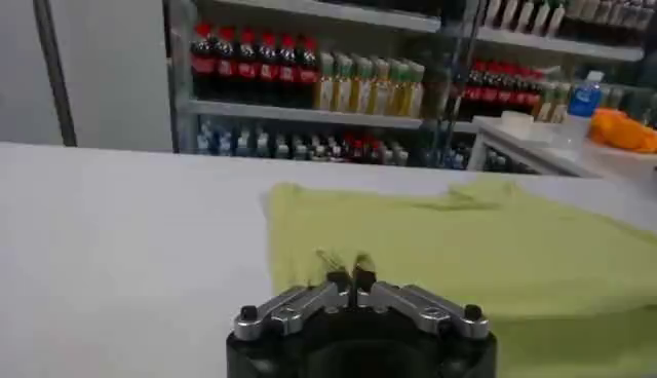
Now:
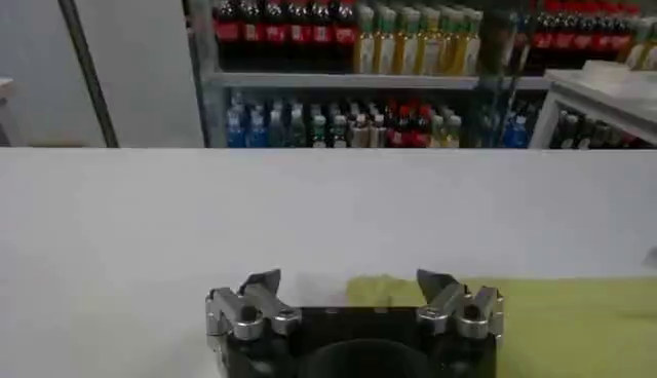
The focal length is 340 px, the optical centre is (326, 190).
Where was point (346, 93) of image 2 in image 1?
[308, 127]
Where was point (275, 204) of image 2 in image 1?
[240, 195]
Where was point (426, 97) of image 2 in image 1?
[379, 134]
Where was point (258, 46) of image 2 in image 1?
[230, 80]
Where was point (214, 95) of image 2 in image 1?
[186, 120]
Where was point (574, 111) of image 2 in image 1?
[500, 153]
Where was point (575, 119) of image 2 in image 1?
[503, 160]
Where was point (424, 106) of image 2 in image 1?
[377, 142]
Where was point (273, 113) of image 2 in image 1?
[240, 140]
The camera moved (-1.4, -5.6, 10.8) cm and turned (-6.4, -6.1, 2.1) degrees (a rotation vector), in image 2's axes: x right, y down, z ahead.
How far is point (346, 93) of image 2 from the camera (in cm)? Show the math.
In image 1: (308, 127)
Lens distortion: small
Without the rotation = (308, 127) rotated by (6.4, 6.1, -2.1) degrees = (341, 87)
Disparity in y = 87 - 93 = -6 px, too small to triangulate
Depth: about 134.6 cm
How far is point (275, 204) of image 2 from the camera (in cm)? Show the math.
In image 1: (240, 195)
Lens distortion: small
Without the rotation = (240, 195) rotated by (6.4, 6.1, -2.1) degrees = (277, 160)
Disparity in y = 160 - 204 = -44 px
Pixels from centre = 160 - 190 = -30 px
Depth = (focal length * move down - pixels from centre * move ahead) / disparity = (340 * (-5.6) - (-30) * 10.8) / (-44) = (-1904 - (-324)) / (-44) = -1580 / (-44) = 35.9 cm
